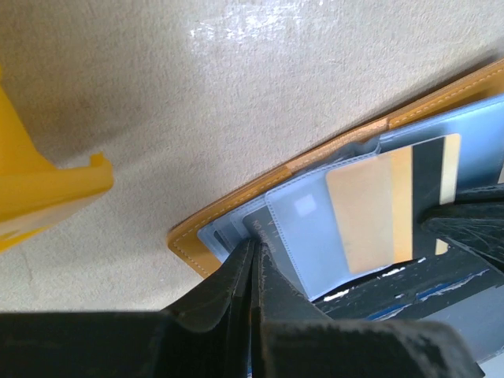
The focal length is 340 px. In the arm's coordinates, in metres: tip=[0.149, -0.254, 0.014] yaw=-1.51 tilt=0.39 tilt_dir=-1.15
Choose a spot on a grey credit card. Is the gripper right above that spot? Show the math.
Grey credit card: pixel (258, 222)
Where the gripper would land: (248, 234)
Error right in the picture ≈ 0.003 m
Error up in the picture ≈ 0.013 m
Picture right, in the arm's axes = (cos(yaw), sin(yaw)) = (cos(-1.51), sin(-1.51)) = (0.061, -0.998)
Picture up, in the arm's axes = (-sin(yaw), cos(yaw)) = (0.998, 0.061)
Move = error right × picture right + error up × picture up = 0.003 × (0.061, -0.998) + 0.013 × (0.998, 0.061) = (0.013, -0.002) m
Goal = tip + move = (0.149, -0.254) + (0.013, -0.002) = (0.162, -0.256) m
Distance to move = √(0.013² + (-0.002)²) = 0.013 m
Lined up (within 0.02 m)? 0.013 < 0.02, so yes
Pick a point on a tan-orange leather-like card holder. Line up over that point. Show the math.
Tan-orange leather-like card holder: pixel (493, 80)
Where the gripper would land: (248, 234)
Error right in the picture ≈ 0.104 m
Error up in the picture ≈ 0.063 m
Picture right, in the arm's axes = (cos(yaw), sin(yaw)) = (cos(-1.51), sin(-1.51)) = (0.061, -0.998)
Picture up, in the arm's axes = (-sin(yaw), cos(yaw)) = (0.998, 0.061)
Move = error right × picture right + error up × picture up = 0.104 × (0.061, -0.998) + 0.063 × (0.998, 0.061) = (0.069, -0.100) m
Goal = tip + move = (0.149, -0.254) + (0.069, -0.100) = (0.218, -0.354) m
Distance to move = √(0.069² + (-0.100)²) = 0.121 m
Already lined up (within 0.02 m)? 0.121 ≥ 0.02, so no
